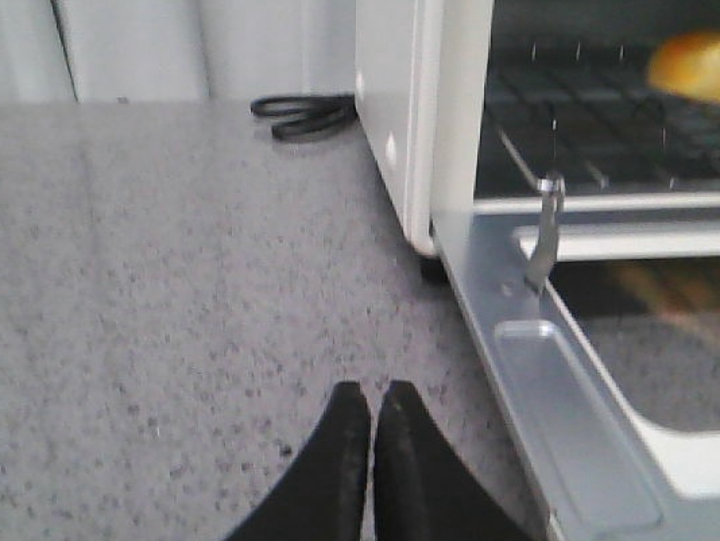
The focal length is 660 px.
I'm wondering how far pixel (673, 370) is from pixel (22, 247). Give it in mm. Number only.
294
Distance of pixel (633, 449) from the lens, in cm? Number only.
16
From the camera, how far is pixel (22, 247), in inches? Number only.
13
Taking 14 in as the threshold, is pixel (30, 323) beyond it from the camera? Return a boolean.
false
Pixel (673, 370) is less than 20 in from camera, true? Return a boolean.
true
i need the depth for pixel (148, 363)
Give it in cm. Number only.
25
